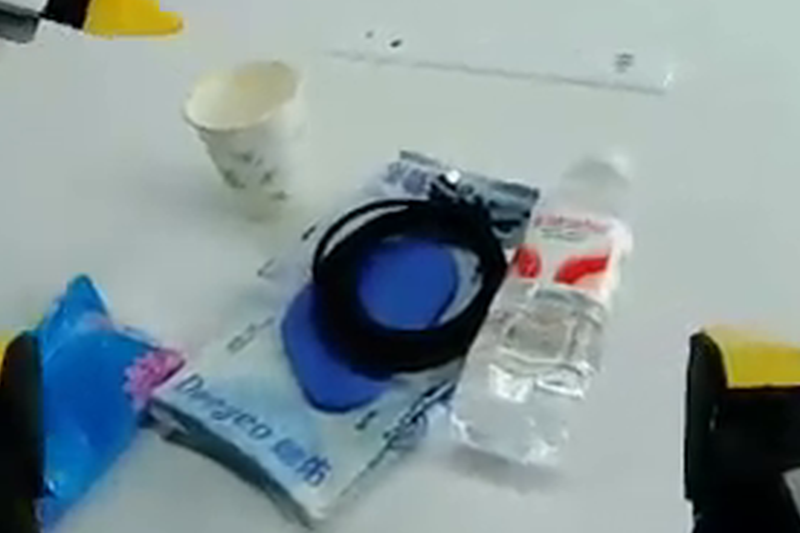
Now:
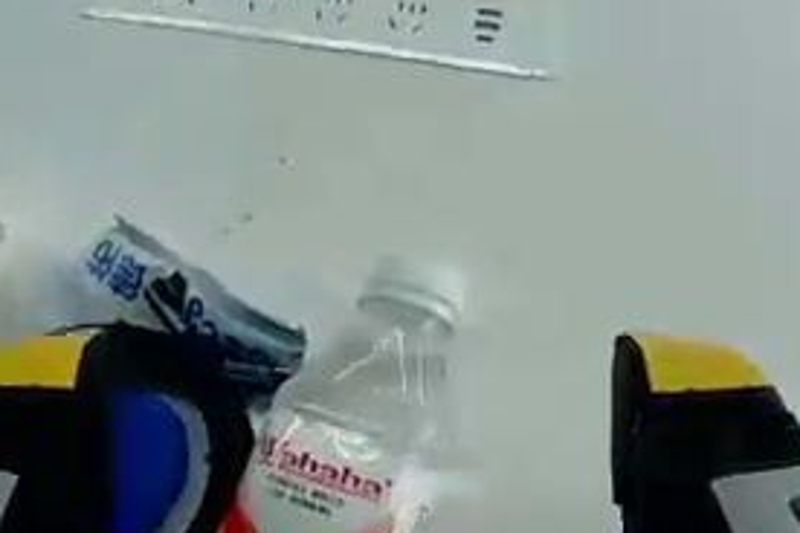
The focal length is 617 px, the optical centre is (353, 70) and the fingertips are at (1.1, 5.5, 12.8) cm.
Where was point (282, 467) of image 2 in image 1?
[549, 224]
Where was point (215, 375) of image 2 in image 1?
[484, 221]
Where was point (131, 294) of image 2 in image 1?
[419, 188]
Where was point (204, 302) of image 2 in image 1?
[473, 185]
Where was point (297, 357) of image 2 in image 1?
[535, 202]
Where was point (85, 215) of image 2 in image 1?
[366, 158]
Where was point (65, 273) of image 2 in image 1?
[362, 185]
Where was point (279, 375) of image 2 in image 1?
[526, 212]
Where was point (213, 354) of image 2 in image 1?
[481, 211]
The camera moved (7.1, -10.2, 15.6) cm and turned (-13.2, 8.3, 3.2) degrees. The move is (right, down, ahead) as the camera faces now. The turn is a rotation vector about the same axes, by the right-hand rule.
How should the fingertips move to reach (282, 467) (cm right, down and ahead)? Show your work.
Match in image 1: (549, 224)
Lens distortion: too large to triangulate
Depth by eye ≈ 13.7 cm
Right of the camera ≈ -1.9 cm
Down from the camera ≈ 10.5 cm
From the fingertips = (right, down, depth) - fingertips = (-1.9, 10.5, 13.7) - (1.1, 5.5, 12.8) = (-3.0, 5.0, 0.9) cm
If I closed now, would that point be between the fingertips? no
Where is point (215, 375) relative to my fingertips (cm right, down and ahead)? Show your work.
Match in image 1: (484, 221)
Lens distortion: too large to triangulate
Depth by eye ≈ 18.9 cm
Right of the camera ≈ -4.7 cm
Down from the camera ≈ 10.4 cm
From the fingertips = (right, down, depth) - fingertips = (-4.7, 10.4, 18.9) - (1.1, 5.5, 12.8) = (-5.8, 4.9, 6.1) cm
If I closed now, would that point be between the fingertips? no
